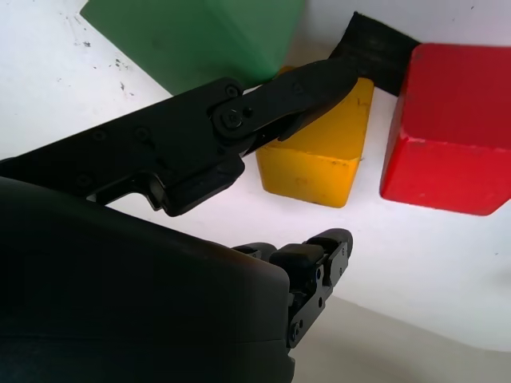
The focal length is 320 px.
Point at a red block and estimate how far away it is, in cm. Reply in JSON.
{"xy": [448, 161], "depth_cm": 10.8}
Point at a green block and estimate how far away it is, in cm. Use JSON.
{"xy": [188, 43], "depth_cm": 9.2}
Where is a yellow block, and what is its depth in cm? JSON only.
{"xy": [334, 153], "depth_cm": 12.8}
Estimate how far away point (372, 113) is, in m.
0.165
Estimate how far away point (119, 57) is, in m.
0.183
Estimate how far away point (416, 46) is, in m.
0.123
